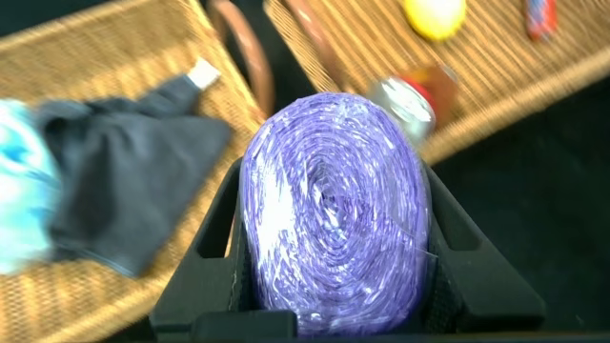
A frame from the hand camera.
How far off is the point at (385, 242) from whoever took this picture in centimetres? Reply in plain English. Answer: Depth: 7.7 centimeters.
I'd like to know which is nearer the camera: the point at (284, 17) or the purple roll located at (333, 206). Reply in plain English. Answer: The nearer one is the purple roll located at (333, 206).
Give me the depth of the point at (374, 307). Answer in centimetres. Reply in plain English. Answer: Maybe 7.5 centimeters.
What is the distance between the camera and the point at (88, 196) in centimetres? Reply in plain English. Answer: 24.6 centimeters, roughly.
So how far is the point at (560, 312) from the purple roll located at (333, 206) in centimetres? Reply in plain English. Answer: It comes to 31.8 centimeters.
